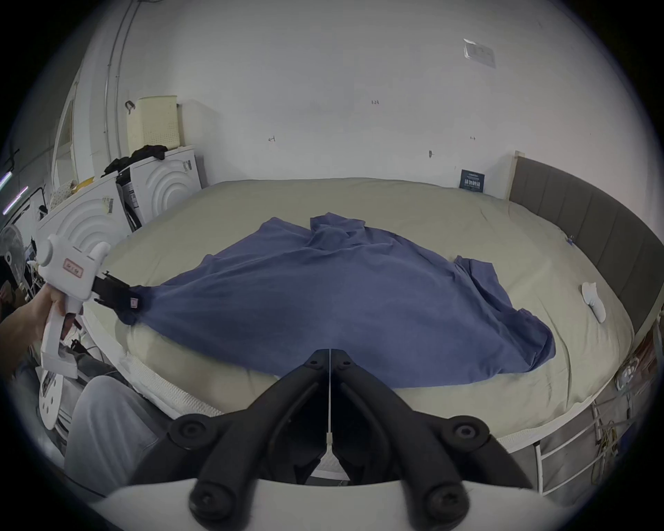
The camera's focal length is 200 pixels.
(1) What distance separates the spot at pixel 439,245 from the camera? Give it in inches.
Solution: about 16.1 inches
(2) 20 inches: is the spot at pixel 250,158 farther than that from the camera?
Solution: yep
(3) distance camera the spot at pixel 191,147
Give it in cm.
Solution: about 98.6 centimeters
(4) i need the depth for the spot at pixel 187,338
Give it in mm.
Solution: about 225 millimeters
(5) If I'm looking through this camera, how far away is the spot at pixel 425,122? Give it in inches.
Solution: about 33.3 inches
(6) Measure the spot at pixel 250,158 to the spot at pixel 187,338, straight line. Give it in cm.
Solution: about 129.7 centimeters
